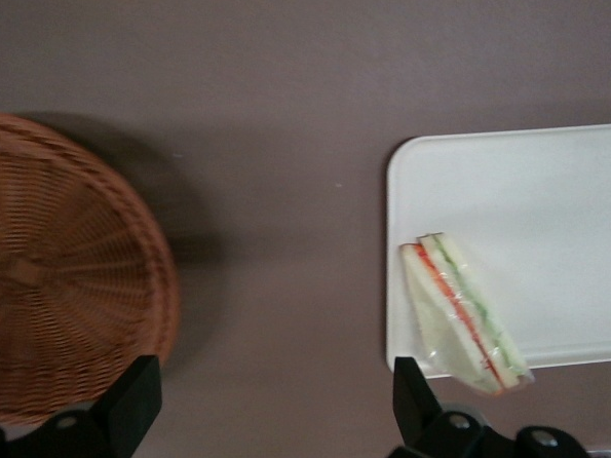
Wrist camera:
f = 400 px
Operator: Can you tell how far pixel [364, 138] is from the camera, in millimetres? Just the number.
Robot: 360
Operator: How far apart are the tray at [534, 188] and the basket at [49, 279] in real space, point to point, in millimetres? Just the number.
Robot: 470
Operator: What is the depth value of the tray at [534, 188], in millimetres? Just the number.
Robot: 381
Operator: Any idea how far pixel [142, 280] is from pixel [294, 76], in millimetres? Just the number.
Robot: 233
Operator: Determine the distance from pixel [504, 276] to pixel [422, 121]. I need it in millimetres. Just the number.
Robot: 186
